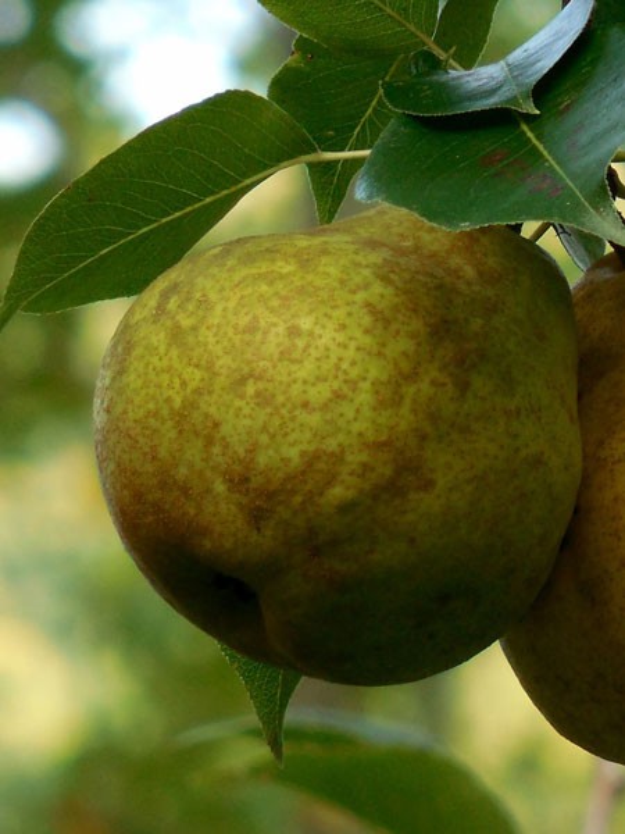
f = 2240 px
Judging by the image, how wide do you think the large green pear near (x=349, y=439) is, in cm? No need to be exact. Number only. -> 7
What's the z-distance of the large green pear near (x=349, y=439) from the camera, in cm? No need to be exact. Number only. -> 34
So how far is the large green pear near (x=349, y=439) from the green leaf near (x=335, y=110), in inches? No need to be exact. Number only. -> 4
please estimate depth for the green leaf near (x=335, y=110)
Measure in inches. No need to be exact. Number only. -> 16
